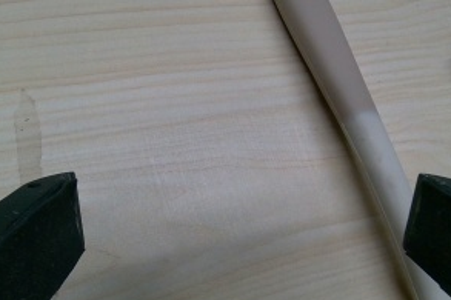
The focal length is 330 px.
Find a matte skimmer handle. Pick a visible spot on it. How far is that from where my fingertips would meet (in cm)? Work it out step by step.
Where the fingertips would meet: at (250, 203), depth ≈ 11.2 cm
Matte skimmer handle: at (362, 122), depth ≈ 13.9 cm
Forward = object depth - fingertip depth = 13.9 - 11.2 = 2.7 cm
Right of the fingertips ≈ 5.0 cm
Down from the fingertips ≈ -3.2 cm
Total distance = √(forward² + right² + down²) = √(2.7² + 5.0² + (-3.2)²) = 6.5 cm
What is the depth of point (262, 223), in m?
0.136
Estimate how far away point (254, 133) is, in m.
0.150
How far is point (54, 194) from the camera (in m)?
0.077
